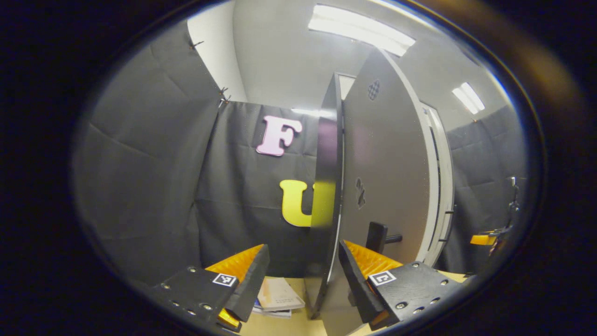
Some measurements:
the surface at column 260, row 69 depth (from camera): 1754 mm.
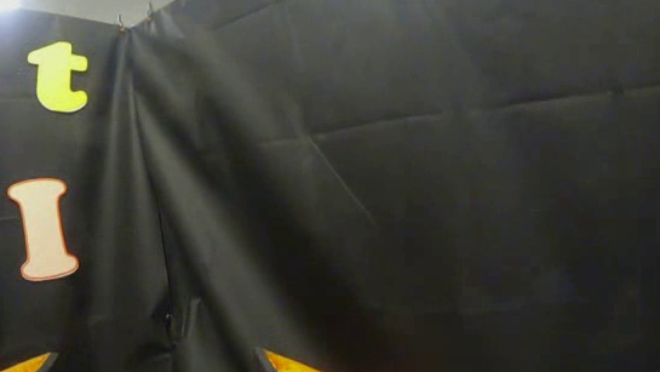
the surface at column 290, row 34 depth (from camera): 797 mm.
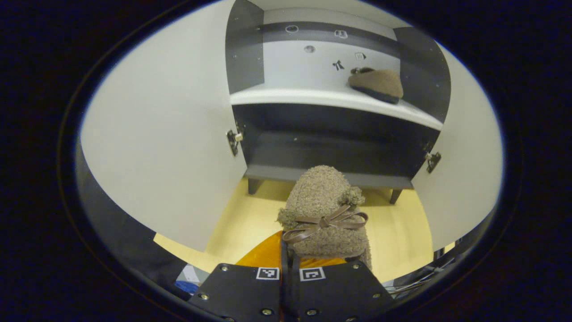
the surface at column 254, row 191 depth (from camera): 294 mm.
